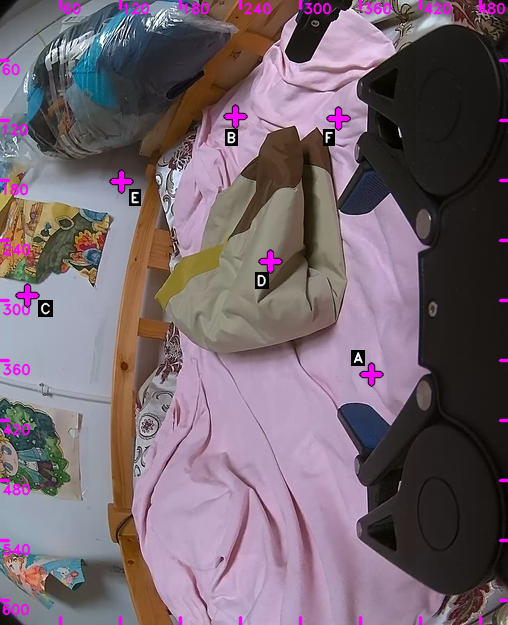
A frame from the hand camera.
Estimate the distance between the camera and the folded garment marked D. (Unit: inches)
11.1
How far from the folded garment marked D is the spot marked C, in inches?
29.4
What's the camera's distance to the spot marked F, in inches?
13.7
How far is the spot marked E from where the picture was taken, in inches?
32.6
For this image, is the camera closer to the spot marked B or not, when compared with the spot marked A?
nope
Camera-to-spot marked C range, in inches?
24.1
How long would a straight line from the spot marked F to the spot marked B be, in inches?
12.4
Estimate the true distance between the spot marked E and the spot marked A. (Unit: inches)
37.5
